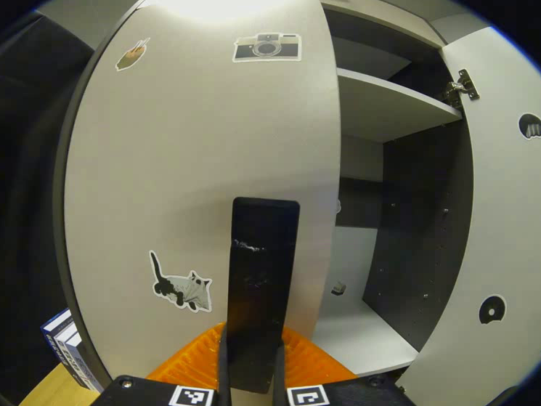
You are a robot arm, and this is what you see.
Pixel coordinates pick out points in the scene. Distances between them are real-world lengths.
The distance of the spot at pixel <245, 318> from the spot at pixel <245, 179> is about 3 inches.
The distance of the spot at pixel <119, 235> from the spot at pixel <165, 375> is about 4 inches.
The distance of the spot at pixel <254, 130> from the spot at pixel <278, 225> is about 3 inches.
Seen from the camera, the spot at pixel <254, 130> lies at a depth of 5 inches.
